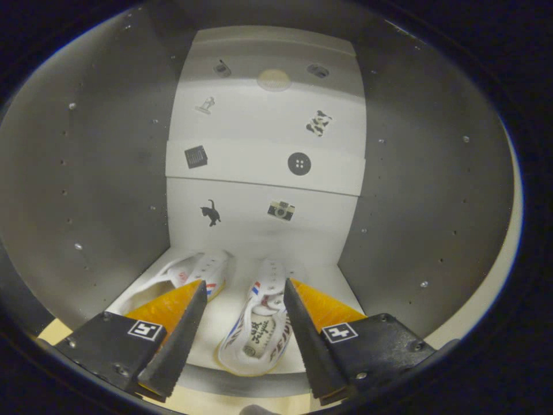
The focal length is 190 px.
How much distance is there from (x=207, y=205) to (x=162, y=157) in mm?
122

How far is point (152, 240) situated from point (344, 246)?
1.102 ft

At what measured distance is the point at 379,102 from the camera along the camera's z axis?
216 mm

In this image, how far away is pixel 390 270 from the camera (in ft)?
0.617

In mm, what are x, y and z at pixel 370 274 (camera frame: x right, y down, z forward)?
(141, 108, 228)

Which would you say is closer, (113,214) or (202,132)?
(113,214)

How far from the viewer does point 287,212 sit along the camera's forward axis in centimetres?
29.8

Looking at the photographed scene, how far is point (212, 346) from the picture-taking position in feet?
0.400

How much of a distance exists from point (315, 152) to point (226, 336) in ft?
1.003

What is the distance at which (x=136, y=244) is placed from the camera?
0.674 feet

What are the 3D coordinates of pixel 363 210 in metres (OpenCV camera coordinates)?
(0.145, 0.004, 0.282)

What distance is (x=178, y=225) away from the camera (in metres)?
0.299

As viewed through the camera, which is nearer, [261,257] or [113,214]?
[113,214]

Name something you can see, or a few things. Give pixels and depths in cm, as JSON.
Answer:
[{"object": "cabinet floor", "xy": [228, 311], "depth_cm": 18.1}, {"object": "round light", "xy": [273, 80], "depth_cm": 24.2}, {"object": "white back wall", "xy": [265, 225], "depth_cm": 30.2}]

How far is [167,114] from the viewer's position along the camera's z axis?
0.232 m

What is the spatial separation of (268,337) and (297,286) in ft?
0.300

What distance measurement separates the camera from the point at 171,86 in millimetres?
211
